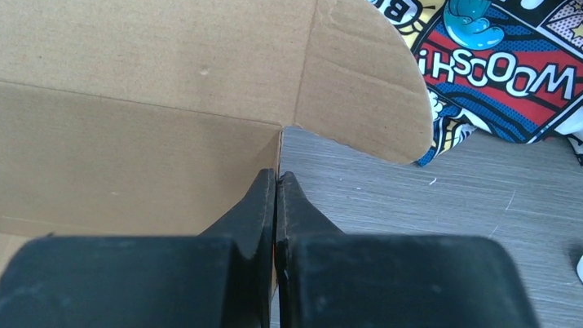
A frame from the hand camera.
How far should I advance the hand so its fingertips are level with the plain brown corrugated cardboard box seen at (138,52)?
[A] 2.2 cm
[B] 1.1 cm
[A]
Work out how far left or right the plain brown corrugated cardboard box seen at (138,52) is from the claw.
[A] 4.9 cm to the left
[B] 4.9 cm to the right
[A]
